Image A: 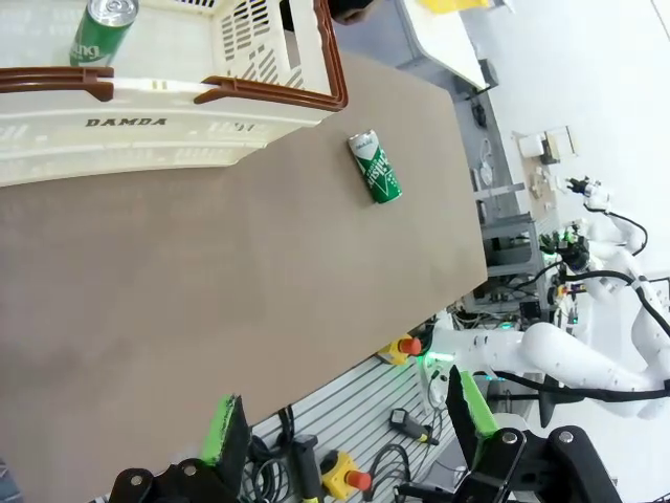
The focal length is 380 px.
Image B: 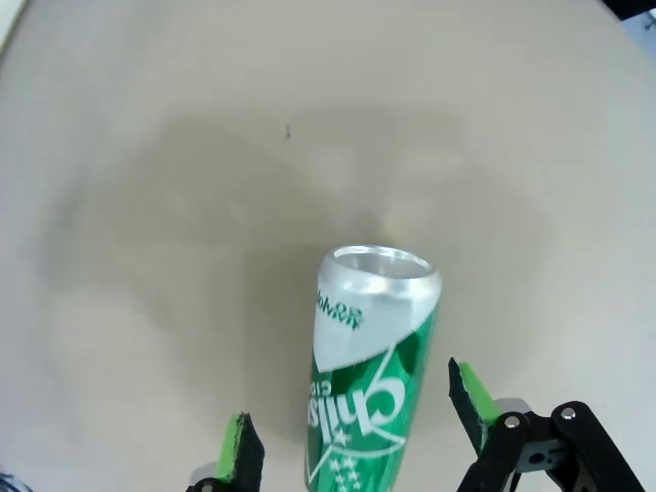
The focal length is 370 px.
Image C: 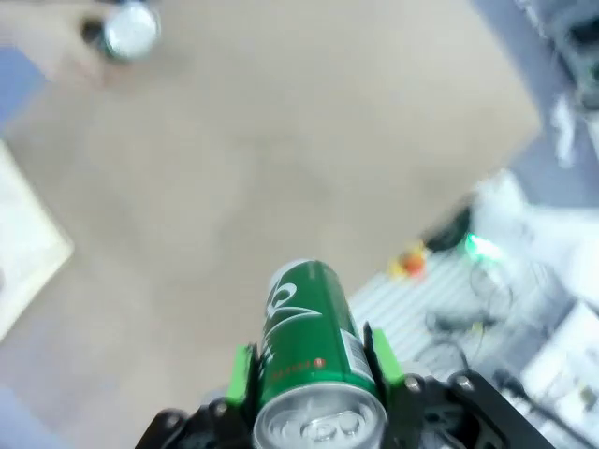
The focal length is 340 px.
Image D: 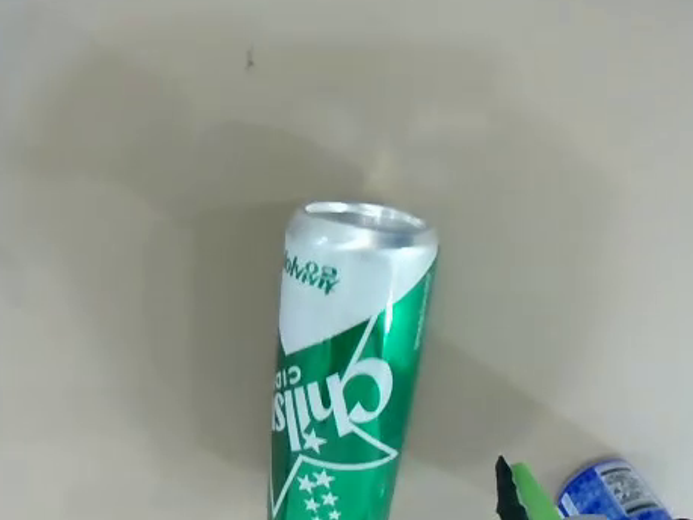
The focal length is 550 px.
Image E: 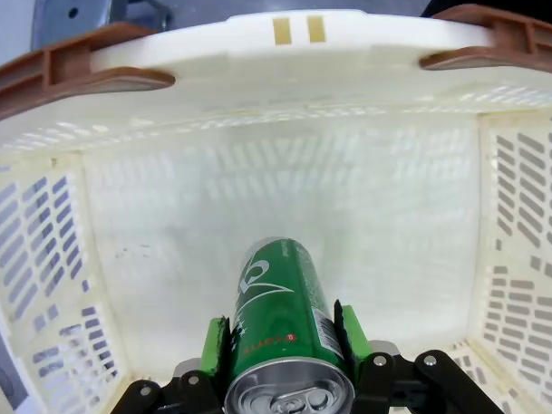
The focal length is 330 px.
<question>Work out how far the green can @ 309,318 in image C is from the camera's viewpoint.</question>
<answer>13.2 cm</answer>
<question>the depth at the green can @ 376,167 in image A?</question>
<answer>71.6 cm</answer>
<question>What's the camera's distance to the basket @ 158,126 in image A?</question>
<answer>28.8 cm</answer>
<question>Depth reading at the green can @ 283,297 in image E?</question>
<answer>13.6 cm</answer>
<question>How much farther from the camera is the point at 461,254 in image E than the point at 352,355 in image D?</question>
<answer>10.5 cm</answer>
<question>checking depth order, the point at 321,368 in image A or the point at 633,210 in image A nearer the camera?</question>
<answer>the point at 321,368 in image A</answer>
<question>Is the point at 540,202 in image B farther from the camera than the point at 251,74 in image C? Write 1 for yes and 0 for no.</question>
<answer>0</answer>
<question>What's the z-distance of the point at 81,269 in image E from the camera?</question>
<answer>24.2 cm</answer>
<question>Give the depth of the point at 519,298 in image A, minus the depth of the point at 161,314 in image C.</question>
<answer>189.5 cm</answer>
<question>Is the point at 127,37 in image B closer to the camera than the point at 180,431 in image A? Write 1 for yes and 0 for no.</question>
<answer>1</answer>
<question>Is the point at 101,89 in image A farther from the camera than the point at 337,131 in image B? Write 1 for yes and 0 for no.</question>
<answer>1</answer>
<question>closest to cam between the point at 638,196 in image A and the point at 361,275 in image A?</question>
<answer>the point at 361,275 in image A</answer>
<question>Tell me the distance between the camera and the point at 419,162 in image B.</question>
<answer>17.0 cm</answer>
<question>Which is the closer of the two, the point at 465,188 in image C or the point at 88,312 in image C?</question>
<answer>the point at 88,312 in image C</answer>
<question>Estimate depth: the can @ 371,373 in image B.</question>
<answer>14.5 cm</answer>
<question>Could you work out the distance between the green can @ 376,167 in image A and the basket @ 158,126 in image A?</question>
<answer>49.5 cm</answer>
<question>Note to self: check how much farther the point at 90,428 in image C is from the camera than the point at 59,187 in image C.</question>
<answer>6.6 cm</answer>
